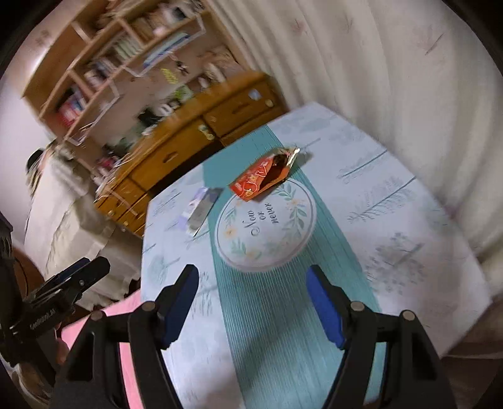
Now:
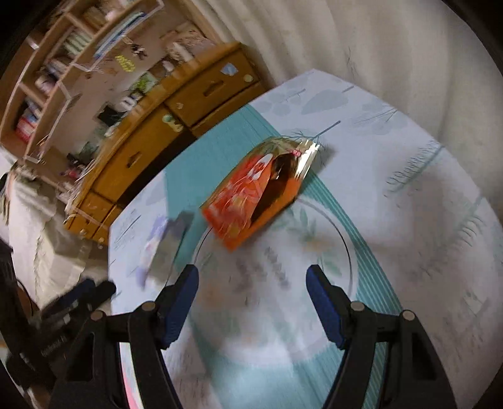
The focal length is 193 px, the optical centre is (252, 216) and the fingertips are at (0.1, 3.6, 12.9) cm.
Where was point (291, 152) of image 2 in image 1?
[285, 153]
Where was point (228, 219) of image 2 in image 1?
[246, 187]
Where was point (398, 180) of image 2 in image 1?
[349, 169]
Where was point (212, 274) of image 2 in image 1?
[232, 219]
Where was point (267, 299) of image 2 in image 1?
[264, 230]
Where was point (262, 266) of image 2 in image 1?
[263, 213]
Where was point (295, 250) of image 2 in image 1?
[282, 204]
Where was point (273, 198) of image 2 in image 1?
[273, 179]
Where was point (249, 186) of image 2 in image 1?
[260, 169]
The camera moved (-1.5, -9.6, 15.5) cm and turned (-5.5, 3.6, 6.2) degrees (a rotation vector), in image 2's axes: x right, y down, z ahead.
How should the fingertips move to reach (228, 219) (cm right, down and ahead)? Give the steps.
Match in image 1: (246, 187)
Lens distortion: small
Without the rotation = (246, 187) rotated by (5.5, -3.6, -6.2) degrees = (229, 169)
Parallax in y = 169 − 219 = -50 px
Pixels from centre = 169 − 216 = -47 px
Depth = (focal length × move down − pixels from centre × move ahead) / parallax = (193 × (-9.6) − (-47) × 15.5) / (-50) = (-1852.8 − (-728.5)) / (-50) = -1124.3 / (-50) = 22.5 cm
Right of the camera = (x − centre x) × depth / focal length = (228 − 252) × 22.5 / 193 = -2.8 cm
Down from the camera = (y − centre y) × depth / focal length = (219 − 216) × 22.5 / 193 = 0.3 cm
From the fingertips = (right, down, depth) − fingertips = (-2.8, 0.3, 22.5) − (0.1, 3.6, 12.9) = (-2.9, -3.3, 9.6) cm
Would the fingertips close on that exact spot? no
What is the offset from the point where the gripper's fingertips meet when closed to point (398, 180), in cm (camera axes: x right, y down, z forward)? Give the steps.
Match in image 1: (349, 169)
Lens distortion: too large to triangulate
Depth by eye ≈ 16.7 cm
Right of the camera ≈ 16.4 cm
Down from the camera ≈ -4.0 cm
From the fingertips = (right, down, depth) − fingertips = (16.4, -4.0, 16.7) − (0.1, 3.6, 12.9) = (16.3, -7.6, 3.8) cm
Would the fingertips close on that exact spot? no
